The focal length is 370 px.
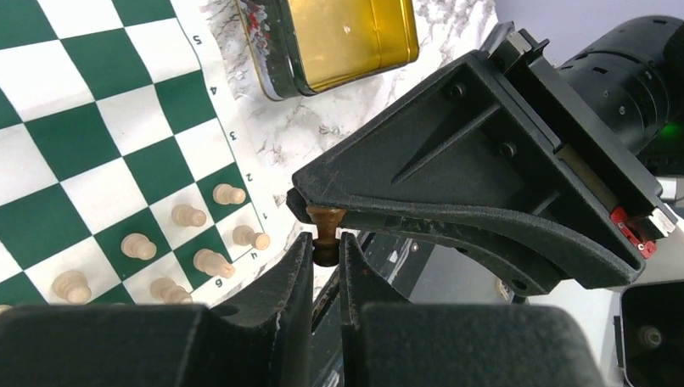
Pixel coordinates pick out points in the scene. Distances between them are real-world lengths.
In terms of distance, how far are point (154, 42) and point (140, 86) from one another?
0.032 m

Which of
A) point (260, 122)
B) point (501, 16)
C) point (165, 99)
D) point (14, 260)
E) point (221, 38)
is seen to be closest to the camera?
point (14, 260)

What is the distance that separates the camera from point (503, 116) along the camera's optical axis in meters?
0.133

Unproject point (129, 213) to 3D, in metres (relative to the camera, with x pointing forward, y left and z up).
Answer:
(0.243, 0.141, -0.013)

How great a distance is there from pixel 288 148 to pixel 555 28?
60.5 cm

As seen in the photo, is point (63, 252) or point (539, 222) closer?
point (539, 222)

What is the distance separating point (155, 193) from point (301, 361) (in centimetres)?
20.9

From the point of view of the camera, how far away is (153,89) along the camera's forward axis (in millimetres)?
247

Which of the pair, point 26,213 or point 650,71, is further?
point 26,213

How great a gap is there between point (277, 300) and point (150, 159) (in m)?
0.211

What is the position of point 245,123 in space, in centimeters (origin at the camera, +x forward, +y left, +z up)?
(30.3, 7.9, 5.8)

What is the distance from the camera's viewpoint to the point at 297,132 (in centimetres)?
34.5

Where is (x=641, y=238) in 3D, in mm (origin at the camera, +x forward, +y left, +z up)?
(128, -106, -16)

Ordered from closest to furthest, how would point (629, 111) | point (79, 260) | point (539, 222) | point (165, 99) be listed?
1. point (539, 222)
2. point (629, 111)
3. point (79, 260)
4. point (165, 99)

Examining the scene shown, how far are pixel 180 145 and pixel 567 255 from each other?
245 mm

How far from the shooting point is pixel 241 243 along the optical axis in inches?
12.05

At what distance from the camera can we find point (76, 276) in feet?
0.732

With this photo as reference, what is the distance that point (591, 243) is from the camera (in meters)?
0.122

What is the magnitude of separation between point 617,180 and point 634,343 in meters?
0.073

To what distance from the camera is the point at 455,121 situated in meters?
0.142

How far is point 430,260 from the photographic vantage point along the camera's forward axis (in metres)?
0.543

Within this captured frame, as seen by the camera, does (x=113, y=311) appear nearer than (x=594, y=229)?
Yes

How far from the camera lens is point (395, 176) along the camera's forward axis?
0.134 meters
